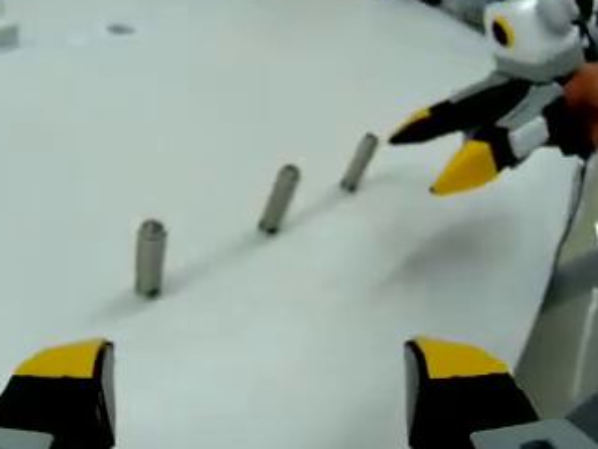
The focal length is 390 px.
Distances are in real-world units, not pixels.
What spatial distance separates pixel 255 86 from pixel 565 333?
44.5 centimetres

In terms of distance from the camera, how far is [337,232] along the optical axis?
0.316 metres

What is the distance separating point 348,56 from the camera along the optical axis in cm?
63.3

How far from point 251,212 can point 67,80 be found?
0.247 meters

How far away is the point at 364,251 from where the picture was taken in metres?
0.311

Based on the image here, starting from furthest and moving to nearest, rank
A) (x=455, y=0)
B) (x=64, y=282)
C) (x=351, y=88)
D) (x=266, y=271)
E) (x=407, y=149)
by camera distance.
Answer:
(x=455, y=0), (x=351, y=88), (x=407, y=149), (x=266, y=271), (x=64, y=282)

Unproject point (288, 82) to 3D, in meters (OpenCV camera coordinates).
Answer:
(-0.011, -0.181, 0.481)

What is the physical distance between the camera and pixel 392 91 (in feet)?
1.878

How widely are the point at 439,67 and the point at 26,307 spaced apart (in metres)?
0.849

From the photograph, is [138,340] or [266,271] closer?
[138,340]

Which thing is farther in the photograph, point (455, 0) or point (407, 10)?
point (455, 0)

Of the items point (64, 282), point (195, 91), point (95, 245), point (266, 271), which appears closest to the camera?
point (64, 282)

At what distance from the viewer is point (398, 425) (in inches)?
8.44

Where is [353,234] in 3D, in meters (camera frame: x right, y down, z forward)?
(0.045, 0.009, 0.320)

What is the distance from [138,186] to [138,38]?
0.965 feet

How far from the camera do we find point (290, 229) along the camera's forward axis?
30.3cm

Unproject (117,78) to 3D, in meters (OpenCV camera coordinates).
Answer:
(-0.194, -0.154, 0.371)

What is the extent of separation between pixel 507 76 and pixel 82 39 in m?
0.490

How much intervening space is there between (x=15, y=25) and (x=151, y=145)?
0.249m

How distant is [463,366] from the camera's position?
0.095 m

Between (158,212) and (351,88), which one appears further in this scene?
(351,88)

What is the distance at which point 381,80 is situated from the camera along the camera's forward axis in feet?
1.948

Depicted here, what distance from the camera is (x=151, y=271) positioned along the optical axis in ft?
0.672
